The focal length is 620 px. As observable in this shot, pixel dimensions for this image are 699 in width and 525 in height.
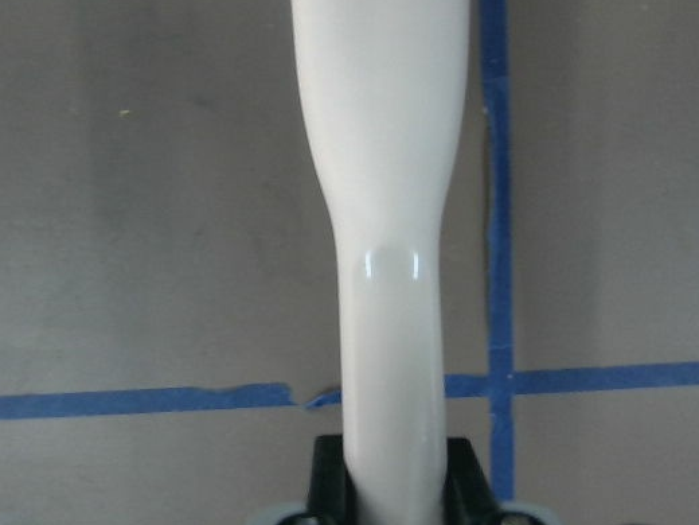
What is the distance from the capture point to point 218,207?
0.23 meters

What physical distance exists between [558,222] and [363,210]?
124mm

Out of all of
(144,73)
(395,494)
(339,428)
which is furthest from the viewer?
(339,428)

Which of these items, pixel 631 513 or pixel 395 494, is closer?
pixel 395 494

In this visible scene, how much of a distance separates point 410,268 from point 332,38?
5.4cm

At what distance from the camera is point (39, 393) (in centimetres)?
24.5

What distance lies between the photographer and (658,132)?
23.1cm

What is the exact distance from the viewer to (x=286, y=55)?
0.22m

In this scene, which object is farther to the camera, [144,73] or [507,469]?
[507,469]

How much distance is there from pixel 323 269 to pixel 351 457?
109mm

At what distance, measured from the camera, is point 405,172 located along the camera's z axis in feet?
0.45

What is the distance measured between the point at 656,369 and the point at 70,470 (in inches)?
9.34

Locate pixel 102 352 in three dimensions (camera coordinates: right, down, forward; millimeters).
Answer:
(-96, 35, 242)

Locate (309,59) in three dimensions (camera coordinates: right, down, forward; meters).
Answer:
(-0.009, -0.046, 0.142)

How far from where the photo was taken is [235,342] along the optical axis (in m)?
0.24

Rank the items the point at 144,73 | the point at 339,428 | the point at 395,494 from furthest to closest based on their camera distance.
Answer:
1. the point at 339,428
2. the point at 144,73
3. the point at 395,494

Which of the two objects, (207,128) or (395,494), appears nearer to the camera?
(395,494)

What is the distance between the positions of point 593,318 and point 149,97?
0.19m

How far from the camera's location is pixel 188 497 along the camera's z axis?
10.01 inches

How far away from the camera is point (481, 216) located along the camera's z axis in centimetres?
23.4

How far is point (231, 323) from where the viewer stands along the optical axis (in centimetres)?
24.1

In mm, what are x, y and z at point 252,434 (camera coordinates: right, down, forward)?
(-39, 68, 250)

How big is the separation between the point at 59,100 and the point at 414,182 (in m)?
0.15
